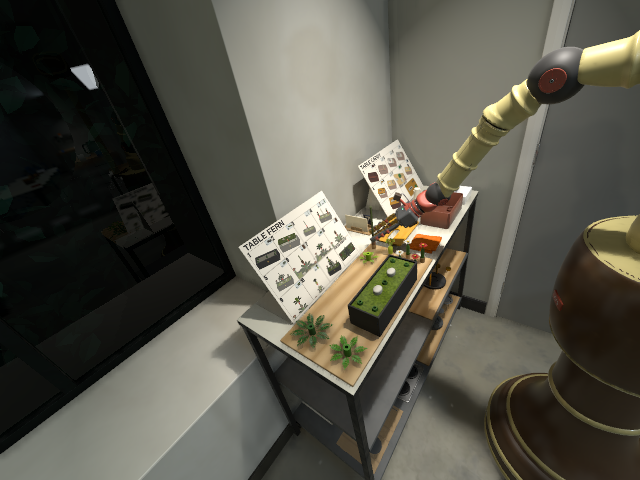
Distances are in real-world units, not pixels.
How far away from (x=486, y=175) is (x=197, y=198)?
1407 millimetres

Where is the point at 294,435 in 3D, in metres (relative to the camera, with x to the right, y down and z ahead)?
(-0.130, 0.993, 1.390)

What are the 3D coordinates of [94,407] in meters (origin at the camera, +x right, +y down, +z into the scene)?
(-0.831, 0.617, 1.009)

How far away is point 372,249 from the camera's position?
1129 millimetres

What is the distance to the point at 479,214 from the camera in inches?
58.54

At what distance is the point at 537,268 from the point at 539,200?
39.5 centimetres

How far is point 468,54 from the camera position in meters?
1.166

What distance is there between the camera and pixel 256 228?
1.119m

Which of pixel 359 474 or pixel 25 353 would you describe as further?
pixel 359 474

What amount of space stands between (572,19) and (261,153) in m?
1.172

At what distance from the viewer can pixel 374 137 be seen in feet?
4.627

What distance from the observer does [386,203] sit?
1.312 metres

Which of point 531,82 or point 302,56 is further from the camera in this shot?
point 302,56

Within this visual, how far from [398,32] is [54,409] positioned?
6.911 ft

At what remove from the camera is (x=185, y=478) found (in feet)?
3.041

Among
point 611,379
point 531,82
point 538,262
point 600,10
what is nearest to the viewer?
point 531,82

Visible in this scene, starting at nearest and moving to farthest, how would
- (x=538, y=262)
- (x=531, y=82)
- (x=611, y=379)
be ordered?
(x=531, y=82), (x=611, y=379), (x=538, y=262)

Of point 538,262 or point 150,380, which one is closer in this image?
point 150,380

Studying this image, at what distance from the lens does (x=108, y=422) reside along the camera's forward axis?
3.121 ft

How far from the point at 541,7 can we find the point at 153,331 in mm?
1999

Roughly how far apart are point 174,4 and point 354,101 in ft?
2.357

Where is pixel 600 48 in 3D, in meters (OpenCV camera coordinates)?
(0.550, -0.375, 0.536)

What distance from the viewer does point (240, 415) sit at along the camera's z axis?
1.073 m
